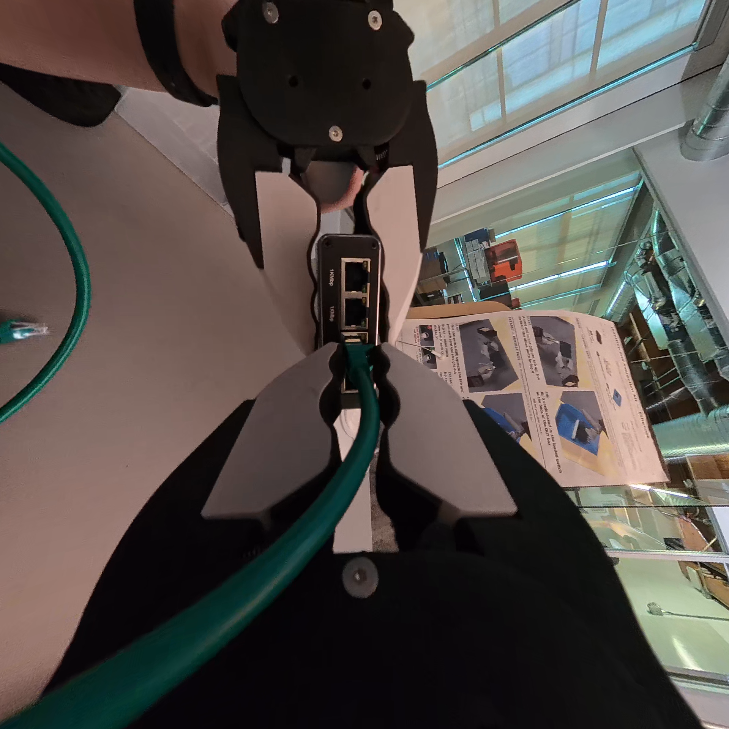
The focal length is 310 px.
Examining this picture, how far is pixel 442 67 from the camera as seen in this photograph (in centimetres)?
239.3

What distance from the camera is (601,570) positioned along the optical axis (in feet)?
0.179

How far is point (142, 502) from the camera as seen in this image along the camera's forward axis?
0.893ft

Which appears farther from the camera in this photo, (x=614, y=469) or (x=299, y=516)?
(x=614, y=469)

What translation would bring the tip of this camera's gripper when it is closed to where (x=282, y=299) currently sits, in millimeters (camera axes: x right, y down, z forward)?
(-39, -26, 7)

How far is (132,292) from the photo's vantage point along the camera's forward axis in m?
0.298

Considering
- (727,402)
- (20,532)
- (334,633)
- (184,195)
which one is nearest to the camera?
(334,633)

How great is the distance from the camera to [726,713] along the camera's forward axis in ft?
7.972

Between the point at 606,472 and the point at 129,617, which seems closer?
the point at 129,617

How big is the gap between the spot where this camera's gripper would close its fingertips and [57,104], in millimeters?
361

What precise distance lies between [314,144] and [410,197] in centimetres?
4.9

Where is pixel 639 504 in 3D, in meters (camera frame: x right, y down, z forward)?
(3.503, 1.782, 3.895)

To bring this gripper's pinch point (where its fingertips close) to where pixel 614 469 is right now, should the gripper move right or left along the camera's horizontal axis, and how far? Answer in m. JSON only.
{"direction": "right", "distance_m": 0.364}

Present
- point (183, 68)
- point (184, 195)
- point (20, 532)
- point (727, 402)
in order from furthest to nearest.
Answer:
point (727, 402), point (184, 195), point (20, 532), point (183, 68)

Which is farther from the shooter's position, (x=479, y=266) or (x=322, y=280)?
(x=479, y=266)

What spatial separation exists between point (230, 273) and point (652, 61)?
12.982 ft

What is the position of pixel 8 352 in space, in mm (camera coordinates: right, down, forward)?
(-252, -8, 216)

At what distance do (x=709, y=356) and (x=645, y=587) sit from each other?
3.790 meters

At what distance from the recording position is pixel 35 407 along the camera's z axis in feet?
0.730

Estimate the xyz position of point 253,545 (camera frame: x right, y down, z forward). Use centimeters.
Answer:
(-2.2, 3.6, 6.1)

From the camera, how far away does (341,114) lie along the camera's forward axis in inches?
5.09

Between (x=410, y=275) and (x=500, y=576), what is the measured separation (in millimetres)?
140

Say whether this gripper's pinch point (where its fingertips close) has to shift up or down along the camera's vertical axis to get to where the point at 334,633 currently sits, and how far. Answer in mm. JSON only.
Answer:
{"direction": "down", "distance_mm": 46}

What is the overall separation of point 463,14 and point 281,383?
324.8 centimetres

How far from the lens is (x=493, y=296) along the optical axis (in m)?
4.527

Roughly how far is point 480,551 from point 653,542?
5388 millimetres

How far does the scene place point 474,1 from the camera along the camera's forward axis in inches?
81.57
